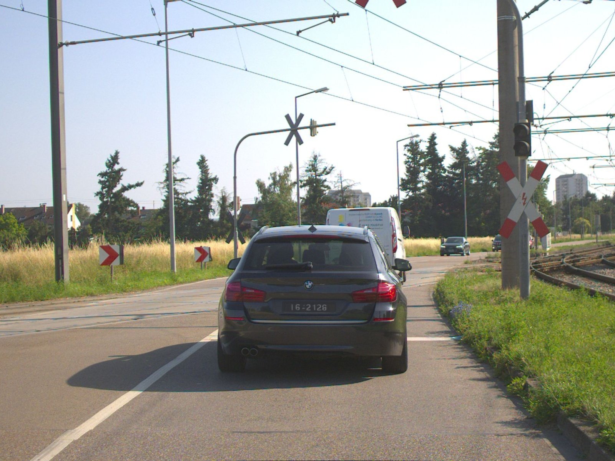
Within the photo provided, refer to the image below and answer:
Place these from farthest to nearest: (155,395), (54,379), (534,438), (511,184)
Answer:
(511,184)
(54,379)
(155,395)
(534,438)

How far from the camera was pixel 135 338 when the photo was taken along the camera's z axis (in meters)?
16.9

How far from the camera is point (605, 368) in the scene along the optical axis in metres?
10.1

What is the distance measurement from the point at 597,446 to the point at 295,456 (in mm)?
1925

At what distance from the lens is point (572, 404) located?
943cm

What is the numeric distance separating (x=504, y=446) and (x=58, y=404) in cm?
394

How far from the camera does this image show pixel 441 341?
16750 millimetres

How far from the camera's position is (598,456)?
8.14 metres

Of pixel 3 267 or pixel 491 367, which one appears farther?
pixel 3 267

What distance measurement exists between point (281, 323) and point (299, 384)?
0.76m

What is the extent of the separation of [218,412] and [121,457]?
2.00m

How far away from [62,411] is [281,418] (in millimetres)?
1742

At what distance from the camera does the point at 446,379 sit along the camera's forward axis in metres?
12.7

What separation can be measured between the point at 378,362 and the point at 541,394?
2.92 meters

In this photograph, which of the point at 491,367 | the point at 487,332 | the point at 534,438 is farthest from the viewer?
the point at 487,332

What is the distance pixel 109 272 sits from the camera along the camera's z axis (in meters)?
32.6

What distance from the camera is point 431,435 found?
9.42m

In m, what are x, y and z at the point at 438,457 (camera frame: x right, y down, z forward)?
(0.85, 1.45, 8.47)

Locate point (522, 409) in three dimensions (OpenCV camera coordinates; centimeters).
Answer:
(175, 145, 1071)

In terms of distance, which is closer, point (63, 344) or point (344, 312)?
point (344, 312)

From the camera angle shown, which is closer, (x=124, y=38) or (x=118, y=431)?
(x=118, y=431)

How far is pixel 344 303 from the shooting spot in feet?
38.7

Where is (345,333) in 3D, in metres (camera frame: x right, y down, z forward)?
(0.34, 0.91, 11.77)
